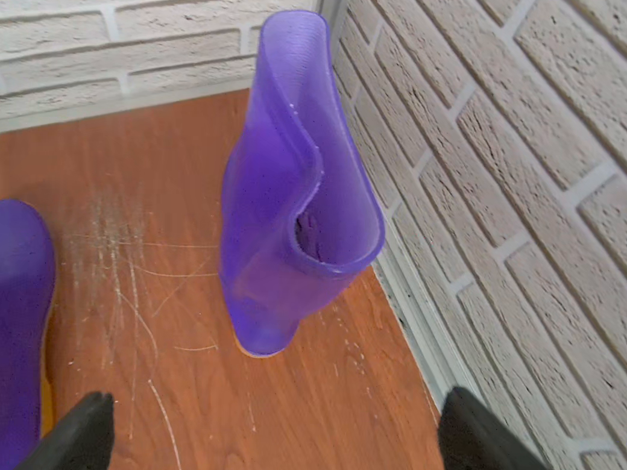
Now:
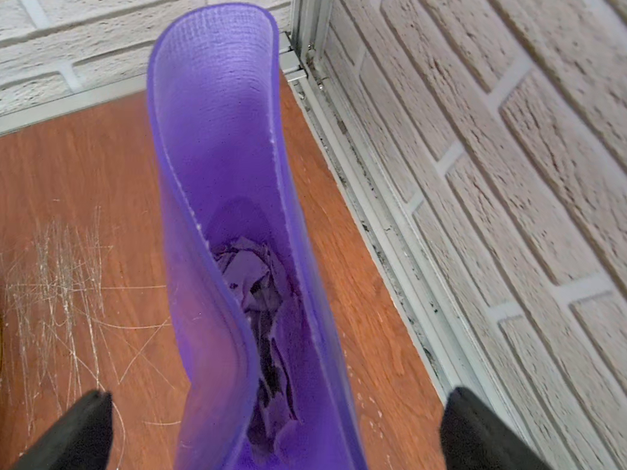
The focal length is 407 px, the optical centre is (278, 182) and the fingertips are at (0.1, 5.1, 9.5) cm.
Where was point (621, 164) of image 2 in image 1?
[529, 146]
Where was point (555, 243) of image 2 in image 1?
[493, 214]
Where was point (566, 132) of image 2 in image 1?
[497, 130]
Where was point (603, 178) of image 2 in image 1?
[520, 158]
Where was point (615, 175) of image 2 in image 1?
[526, 154]
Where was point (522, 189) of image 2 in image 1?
[471, 177]
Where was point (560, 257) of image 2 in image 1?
[497, 224]
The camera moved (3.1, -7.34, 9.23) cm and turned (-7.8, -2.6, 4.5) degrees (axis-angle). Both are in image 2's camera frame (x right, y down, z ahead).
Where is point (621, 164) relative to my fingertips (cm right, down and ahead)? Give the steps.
In image 1: (529, 146)
Lens distortion: small
Corrected for the turn = (529, 146) rotated by (7.8, 2.6, -4.5) degrees = (556, 66)
Disparity in y = 66 - 164 = -98 px
Pixels from centre = 66 - 182 = -116 px
Depth = (focal length × move down - pixels from centre × move ahead) / disparity = (407 × (-7.34) - (-116) × 9.23) / (-98) = (-2987.38 - (-1070.68)) / (-98) = -1916.7 / (-98) = 19.6 cm
Right of the camera ≈ 16.7 cm
Down from the camera ≈ -0.8 cm
From the fingertips = (right, down, depth) - fingertips = (16.7, -0.8, 19.6) - (0.1, 5.1, 9.5) = (16.6, -5.9, 10.1) cm
Would the fingertips close on that exact spot? no
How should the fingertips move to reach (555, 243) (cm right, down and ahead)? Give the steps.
In image 1: (493, 214)
Lens distortion: small
Corrected for the turn = (493, 214) rotated by (7.8, 2.6, -4.5) degrees = (517, 140)
Disparity in y = 140 - 243 = -103 px
Pixels from centre = 140 - 182 = -42 px
Depth = (focal length × move down - pixels from centre × move ahead) / disparity = (407 × (-7.34) - (-42) × 9.23) / (-103) = (-2987.38 - (-387.66)) / (-103) = -2599.72 / (-103) = 25.2 cm
Right of the camera ≈ 17.3 cm
Down from the camera ≈ 3.6 cm
From the fingertips = (right, down, depth) - fingertips = (17.3, 3.6, 25.2) - (0.1, 5.1, 9.5) = (17.2, -1.5, 15.7) cm
Would the fingertips close on that exact spot? no
